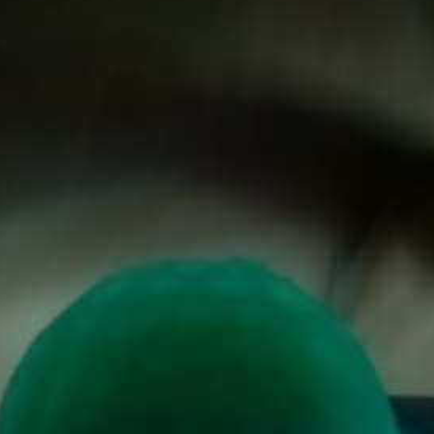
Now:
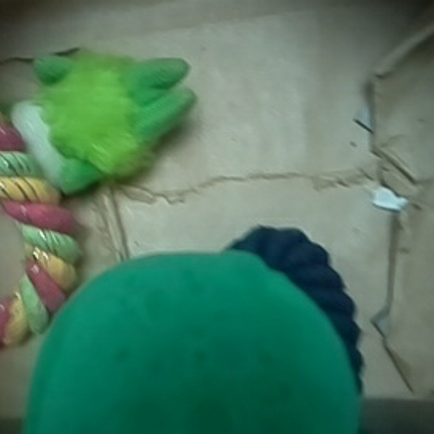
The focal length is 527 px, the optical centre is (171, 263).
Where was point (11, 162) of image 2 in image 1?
out of view
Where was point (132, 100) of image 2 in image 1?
out of view
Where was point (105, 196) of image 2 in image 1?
out of view
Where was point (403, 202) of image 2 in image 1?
out of view
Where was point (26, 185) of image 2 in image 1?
out of view
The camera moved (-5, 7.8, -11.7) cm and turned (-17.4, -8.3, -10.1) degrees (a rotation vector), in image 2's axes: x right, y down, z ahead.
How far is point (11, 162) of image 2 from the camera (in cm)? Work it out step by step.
In image 1: out of view, so can't triangulate
Depth by eye ≈ 17.1 cm
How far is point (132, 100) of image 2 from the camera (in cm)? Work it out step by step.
In image 1: out of view, so can't triangulate
Depth by eye ≈ 17.6 cm
